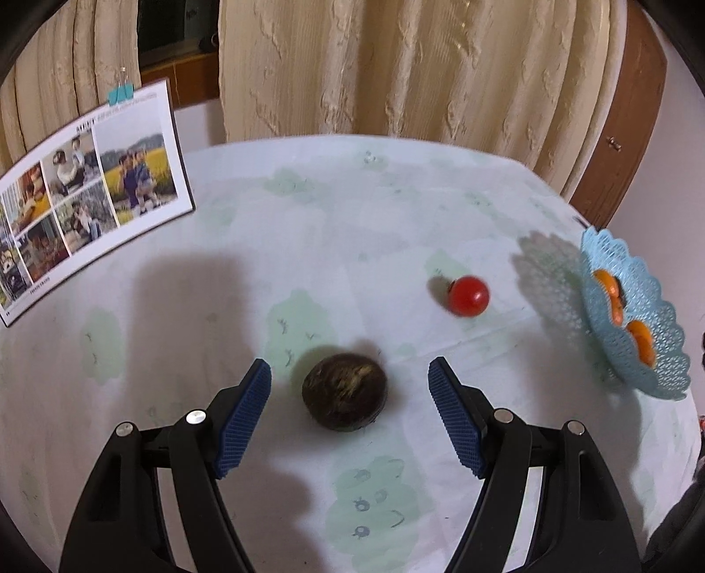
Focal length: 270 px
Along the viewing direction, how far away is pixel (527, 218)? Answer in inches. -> Approximately 11.4 inches
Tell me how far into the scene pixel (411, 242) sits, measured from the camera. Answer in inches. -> Approximately 8.9 inches
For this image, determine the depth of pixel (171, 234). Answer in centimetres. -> Approximately 20.6 centimetres
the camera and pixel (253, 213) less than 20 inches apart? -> Yes
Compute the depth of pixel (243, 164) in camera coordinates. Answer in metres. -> Approximately 0.279 metres
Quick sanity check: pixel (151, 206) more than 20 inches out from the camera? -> No
